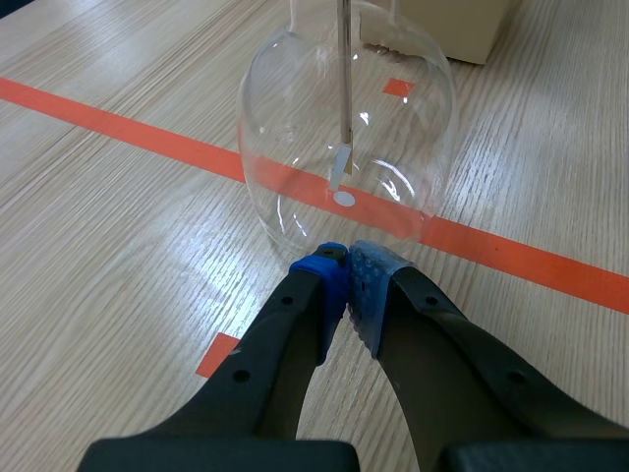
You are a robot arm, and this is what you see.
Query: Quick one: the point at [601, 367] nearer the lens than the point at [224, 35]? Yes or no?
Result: Yes
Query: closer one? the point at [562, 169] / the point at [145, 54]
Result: The point at [562, 169]
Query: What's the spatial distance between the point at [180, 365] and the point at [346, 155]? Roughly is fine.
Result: Approximately 0.14 m
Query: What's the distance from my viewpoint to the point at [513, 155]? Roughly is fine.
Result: Approximately 0.23 m
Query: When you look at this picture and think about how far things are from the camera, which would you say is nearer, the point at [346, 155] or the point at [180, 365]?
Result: The point at [180, 365]
